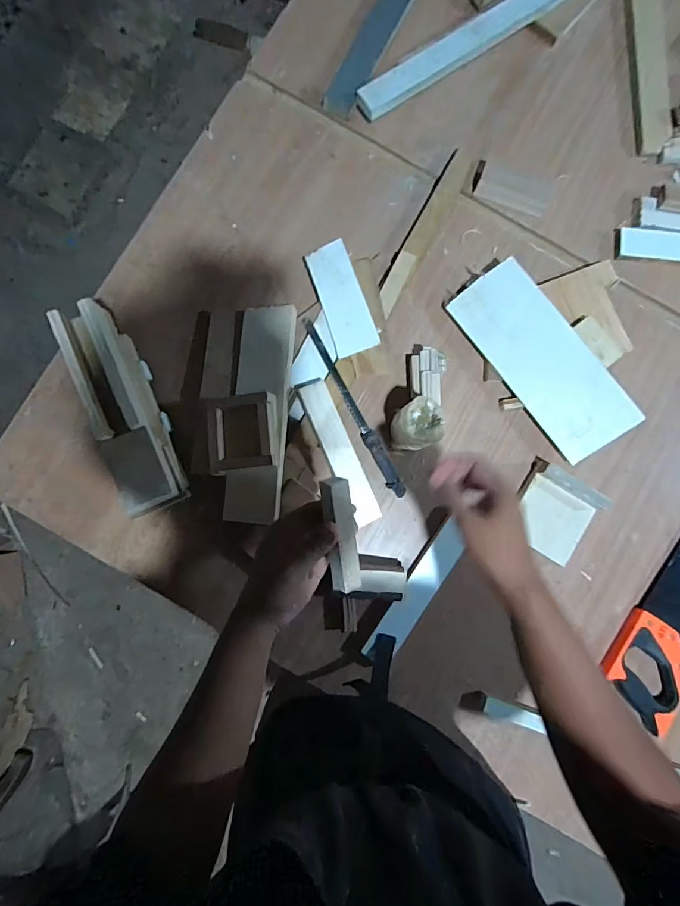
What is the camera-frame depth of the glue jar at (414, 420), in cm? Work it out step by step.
Opposite edges: (417, 396), (417, 451)
Physical size across the view ≈ 7.7 cm
Size in the image = 451 − 396 = 55 px
Focal length ≈ 400 px
Depth = focal length × physical size ÷ size in the image = 400 × 7.7 ÷ 55 = 56.0 cm
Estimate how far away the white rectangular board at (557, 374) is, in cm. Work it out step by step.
Opposite edges: (477, 278), (610, 443)
Physical size across the view ≈ 32.1 cm
Size in the image = √((610 − 477)² + (443 − 278)²) = 212 px
Depth = focal length × physical size ÷ size in the image = 400 × 32.1 ÷ 212 = 60.6 cm
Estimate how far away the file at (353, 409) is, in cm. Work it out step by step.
Opposite edges: (309, 319), (402, 497)
Physical size across the view ≈ 30.9 cm
Size in the image = √((402 − 309)² + (497 − 319)²) = 201 px
Depth = focal length × physical size ÷ size in the image = 400 × 30.9 ÷ 201 = 61.5 cm
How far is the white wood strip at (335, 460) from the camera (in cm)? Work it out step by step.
Opposite edges: (305, 383), (367, 525)
Physical size across the view ≈ 23.0 cm
Size in the image = √((367 − 305)² + (525 − 383)²) = 155 px
Depth = focal length × physical size ÷ size in the image = 400 × 23.0 ÷ 155 = 59.4 cm
